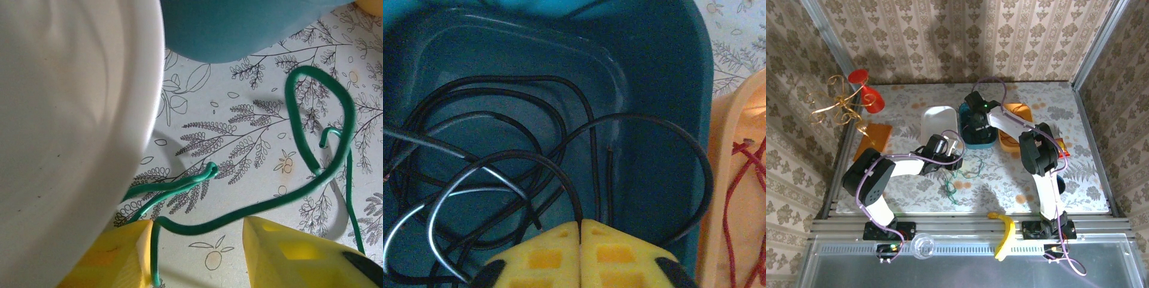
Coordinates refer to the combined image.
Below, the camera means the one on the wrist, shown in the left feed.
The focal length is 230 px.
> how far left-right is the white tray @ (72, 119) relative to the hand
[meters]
Left: 0.048 m
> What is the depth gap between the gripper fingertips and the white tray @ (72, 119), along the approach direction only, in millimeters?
About 15 mm
